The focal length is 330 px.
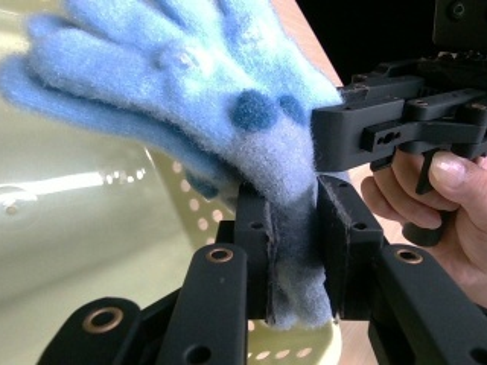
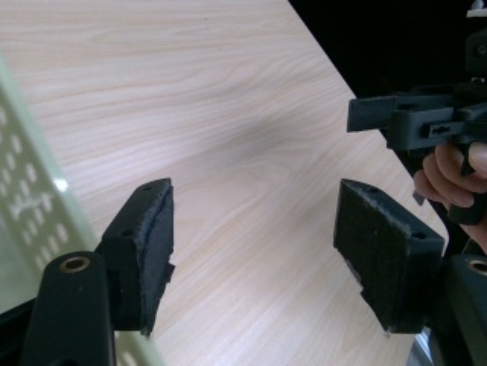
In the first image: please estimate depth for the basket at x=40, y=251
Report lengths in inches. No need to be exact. around 7 inches
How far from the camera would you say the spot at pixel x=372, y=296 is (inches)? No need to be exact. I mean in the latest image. around 3 inches
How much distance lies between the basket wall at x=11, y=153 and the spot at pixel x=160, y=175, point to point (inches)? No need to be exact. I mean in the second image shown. around 5 inches
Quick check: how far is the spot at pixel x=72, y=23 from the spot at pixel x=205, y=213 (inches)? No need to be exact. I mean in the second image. around 8 inches
